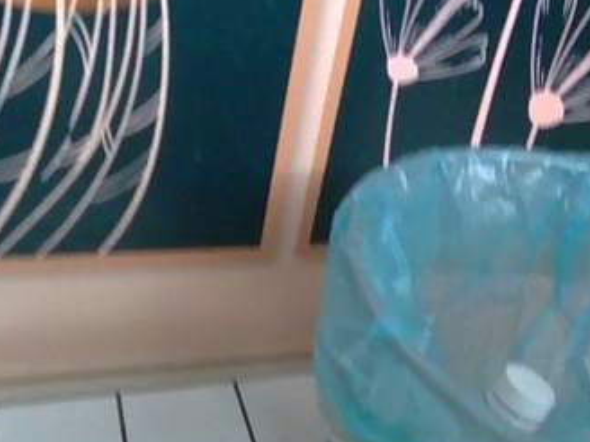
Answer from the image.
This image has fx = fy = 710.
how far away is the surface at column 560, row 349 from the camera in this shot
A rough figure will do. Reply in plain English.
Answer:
Depth: 463 mm.
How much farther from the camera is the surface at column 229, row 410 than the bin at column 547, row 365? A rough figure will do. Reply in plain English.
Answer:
Depth difference is 129 mm.
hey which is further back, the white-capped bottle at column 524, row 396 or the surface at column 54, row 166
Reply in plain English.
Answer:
The surface at column 54, row 166, I'd say.
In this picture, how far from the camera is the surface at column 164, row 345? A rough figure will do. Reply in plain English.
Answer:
Somewhere near 632 mm.
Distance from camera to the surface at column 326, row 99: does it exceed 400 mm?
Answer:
Yes.
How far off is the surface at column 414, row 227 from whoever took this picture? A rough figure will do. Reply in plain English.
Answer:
Estimated at 400 mm.
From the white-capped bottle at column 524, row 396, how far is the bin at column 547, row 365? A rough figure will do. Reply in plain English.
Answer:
About 44 mm.
